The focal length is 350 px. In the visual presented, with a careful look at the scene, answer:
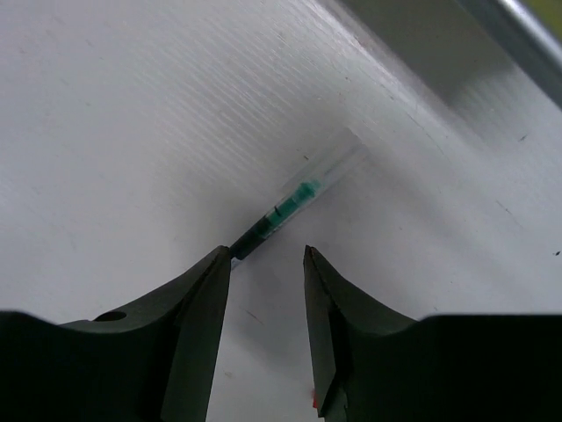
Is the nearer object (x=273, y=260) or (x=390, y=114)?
(x=390, y=114)

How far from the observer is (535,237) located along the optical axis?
154 millimetres

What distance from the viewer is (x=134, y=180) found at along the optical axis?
180 mm

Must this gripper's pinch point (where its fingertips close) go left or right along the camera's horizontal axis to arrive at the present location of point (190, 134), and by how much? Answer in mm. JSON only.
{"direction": "left", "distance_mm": 38}

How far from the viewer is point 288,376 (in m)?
0.21

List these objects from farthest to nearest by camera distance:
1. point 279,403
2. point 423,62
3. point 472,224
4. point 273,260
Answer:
point 279,403 > point 273,260 > point 472,224 > point 423,62

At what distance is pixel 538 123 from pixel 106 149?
198 millimetres

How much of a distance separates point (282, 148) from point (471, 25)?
0.289 ft

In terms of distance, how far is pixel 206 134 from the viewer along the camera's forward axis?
164 mm

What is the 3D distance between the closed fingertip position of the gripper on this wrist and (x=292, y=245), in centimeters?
3.1

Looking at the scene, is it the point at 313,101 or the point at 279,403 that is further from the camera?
the point at 279,403

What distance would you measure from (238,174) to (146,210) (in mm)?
57

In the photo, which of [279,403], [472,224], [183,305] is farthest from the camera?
[279,403]

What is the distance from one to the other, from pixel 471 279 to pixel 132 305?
15.5 cm

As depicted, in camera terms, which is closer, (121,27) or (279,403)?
(121,27)

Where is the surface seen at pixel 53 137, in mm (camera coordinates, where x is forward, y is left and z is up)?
(179, 120, 41)

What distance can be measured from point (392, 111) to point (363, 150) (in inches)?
0.79

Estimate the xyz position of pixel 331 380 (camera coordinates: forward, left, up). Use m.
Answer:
(0.076, -0.011, -0.036)

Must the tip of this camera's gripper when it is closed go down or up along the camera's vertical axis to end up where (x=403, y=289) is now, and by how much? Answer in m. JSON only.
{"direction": "down", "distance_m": 0.021}

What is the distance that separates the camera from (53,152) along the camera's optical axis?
0.597ft

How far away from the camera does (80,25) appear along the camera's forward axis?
0.507 feet

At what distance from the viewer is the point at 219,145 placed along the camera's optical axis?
0.16 metres

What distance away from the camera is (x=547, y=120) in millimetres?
136

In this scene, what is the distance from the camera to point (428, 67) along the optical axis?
0.14m

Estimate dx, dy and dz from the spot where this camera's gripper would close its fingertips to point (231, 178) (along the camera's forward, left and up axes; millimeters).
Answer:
(21, 18, 35)

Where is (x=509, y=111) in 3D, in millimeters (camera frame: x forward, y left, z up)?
(138, -92, 42)

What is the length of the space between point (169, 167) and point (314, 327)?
4.36 inches
